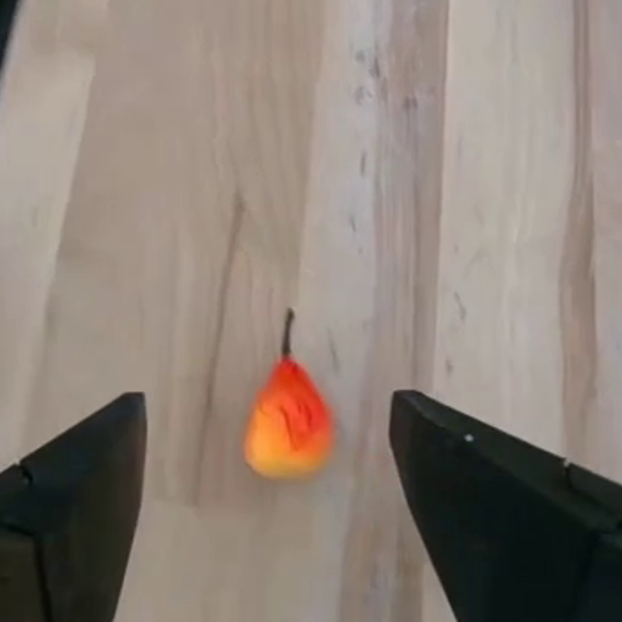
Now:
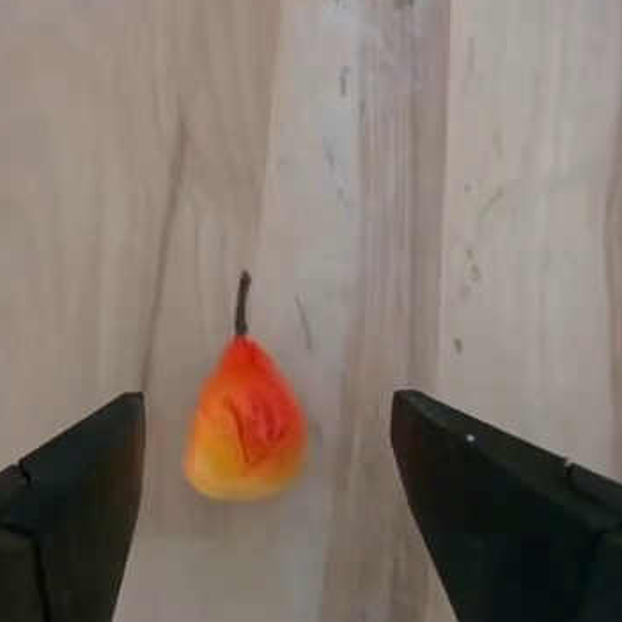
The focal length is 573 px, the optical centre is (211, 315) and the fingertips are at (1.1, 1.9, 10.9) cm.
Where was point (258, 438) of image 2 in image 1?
[300, 431]
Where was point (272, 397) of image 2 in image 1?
[310, 402]
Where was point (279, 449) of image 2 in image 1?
[315, 440]
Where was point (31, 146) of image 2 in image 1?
[119, 210]
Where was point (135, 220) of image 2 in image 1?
[202, 268]
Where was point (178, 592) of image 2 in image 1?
[234, 551]
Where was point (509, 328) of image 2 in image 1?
[487, 355]
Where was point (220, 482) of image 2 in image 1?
[272, 464]
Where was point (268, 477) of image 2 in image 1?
[307, 461]
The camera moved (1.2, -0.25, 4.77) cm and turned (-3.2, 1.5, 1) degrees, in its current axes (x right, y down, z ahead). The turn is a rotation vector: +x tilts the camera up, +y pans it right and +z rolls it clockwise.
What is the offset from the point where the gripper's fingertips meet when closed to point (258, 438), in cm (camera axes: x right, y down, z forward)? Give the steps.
Same point in image 1: (300, 431)
Lens distortion: small
Corrected for the turn = (300, 431) rotated by (3.2, -1.5, -1) degrees = (286, 396)
Shift in y = 396 − 438 = -42 px
Pixels from centre = 396 − 315 = 81 px
Depth = (focal length × move down − pixels from centre × move ahead) / shift = (573 × (-0.25) − 81 × 4.77) / (-42) = (-143.25 − 386.37) / (-42) = -529.62 / (-42) = 12.6 cm
Right of the camera = (x − centre x) × depth / focal length = (258 − 211) × 12.6 / 573 = 1.0 cm
Down from the camera = (y − centre y) × depth / focal length = (438 − 315) × 12.6 / 573 = 2.7 cm
Offset = (right, down, depth) − fingertips = (1.0, 2.7, 12.6) − (1.1, 1.9, 10.9) = (-0.1, 0.8, 1.7) cm
Is that point where the fingertips would close? maybe
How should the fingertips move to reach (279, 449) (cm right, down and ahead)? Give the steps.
Same point in image 1: (315, 440)
Lens distortion: small
Corrected for the turn = (315, 440) rotated by (3.2, -1.5, -1) degrees = (300, 405)
Shift in y = 405 − 449 = -44 px
Pixels from centre = 405 − 315 = 90 px
Depth = (focal length × move down − pixels from centre × move ahead) / shift = (573 × (-0.25) − 90 × 4.77) / (-44) = (-143.25 − 429.3) / (-44) = -572.55 / (-44) = 13.0 cm
Right of the camera = (x − centre x) × depth / focal length = (279 − 211) × 13.0 / 573 = 1.5 cm
Down from the camera = (y − centre y) × depth / focal length = (449 − 315) × 13.0 / 573 = 3.0 cm
Offset = (right, down, depth) − fingertips = (1.5, 3.0, 13.0) − (1.1, 1.9, 10.9) = (0.4, 1.1, 2.1) cm
Is that point where the fingertips would close? no
